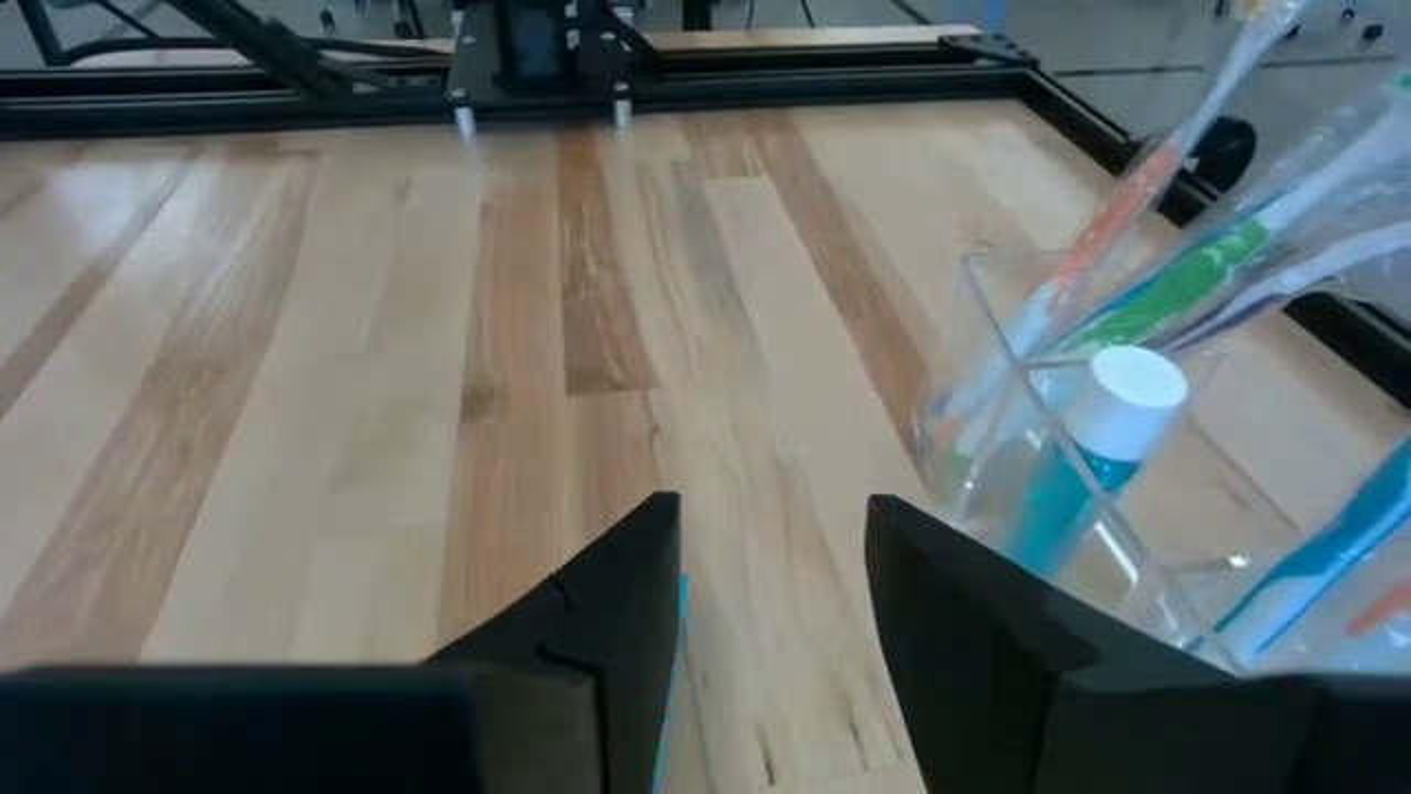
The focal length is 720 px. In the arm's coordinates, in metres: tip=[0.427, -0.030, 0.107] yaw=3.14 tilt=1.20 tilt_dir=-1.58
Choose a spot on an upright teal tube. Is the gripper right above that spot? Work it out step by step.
Upright teal tube: at (1083, 477)
Spot straight below the gripper: below the picture
Offset right in the picture ≈ 0.086 m
Offset up in the picture ≈ 0.054 m
Picture right, in the arm's axes = (cos(yaw), sin(yaw)) = (cos(3.14), sin(3.14)) = (-1.000, 0.002)
Picture up, in the arm's axes = (-sin(yaw), cos(yaw)) = (-0.002, -1.000)
Move = offset right × picture right + offset up × picture up = 0.086 × (-1.000, 0.002) + 0.054 × (-0.002, -1.000) = (-0.086, -0.054) m
Goal = tip + move = (0.427, -0.030) + (-0.086, -0.054) = (0.341, -0.084) m
Distance to move = √((-0.086)² + (-0.054)²) = 0.102 m
Lined up (within 0.02 m)? 0.102 ≥ 0.02, so no
